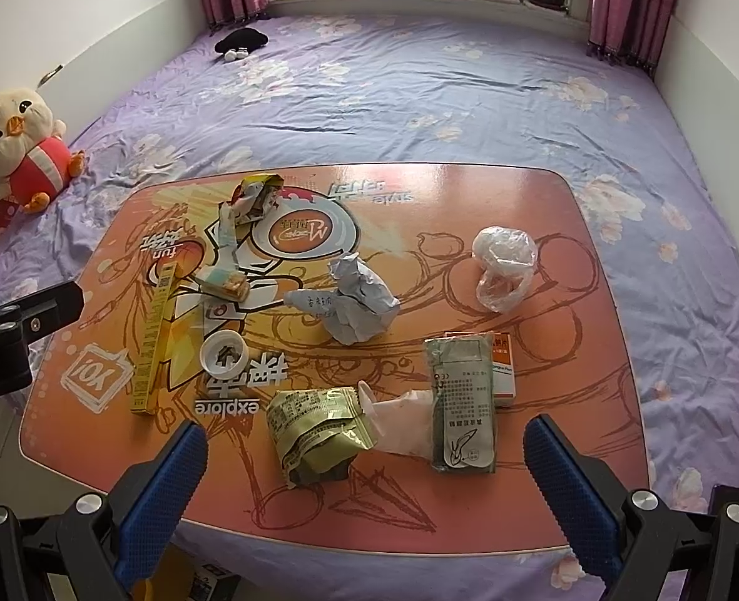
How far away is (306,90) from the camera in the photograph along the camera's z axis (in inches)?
41.81

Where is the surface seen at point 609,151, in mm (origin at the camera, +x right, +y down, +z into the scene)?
(631, -399, 815)

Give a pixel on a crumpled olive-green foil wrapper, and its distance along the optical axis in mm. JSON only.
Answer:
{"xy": [321, 433], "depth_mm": 197}

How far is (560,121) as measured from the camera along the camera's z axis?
0.902 meters

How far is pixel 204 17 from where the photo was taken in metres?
1.429

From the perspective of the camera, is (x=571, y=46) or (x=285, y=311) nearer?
(x=285, y=311)

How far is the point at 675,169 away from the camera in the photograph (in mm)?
738

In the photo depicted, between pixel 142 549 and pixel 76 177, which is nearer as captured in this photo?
pixel 142 549

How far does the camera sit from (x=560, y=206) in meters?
0.362

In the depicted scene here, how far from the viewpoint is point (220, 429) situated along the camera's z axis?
0.257 metres

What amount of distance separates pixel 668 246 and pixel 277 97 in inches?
44.28

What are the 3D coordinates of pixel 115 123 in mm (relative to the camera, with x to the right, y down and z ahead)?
(-938, -665, 1087)

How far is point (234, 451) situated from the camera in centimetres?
24.7

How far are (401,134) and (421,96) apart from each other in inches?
8.67

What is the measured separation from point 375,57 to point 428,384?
129.2cm

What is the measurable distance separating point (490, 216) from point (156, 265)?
34.8 cm

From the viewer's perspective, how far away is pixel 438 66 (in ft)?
3.606

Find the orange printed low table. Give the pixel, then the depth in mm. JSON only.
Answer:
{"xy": [588, 412], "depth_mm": 238}

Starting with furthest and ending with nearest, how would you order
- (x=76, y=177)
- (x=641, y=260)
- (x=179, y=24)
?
(x=179, y=24), (x=76, y=177), (x=641, y=260)
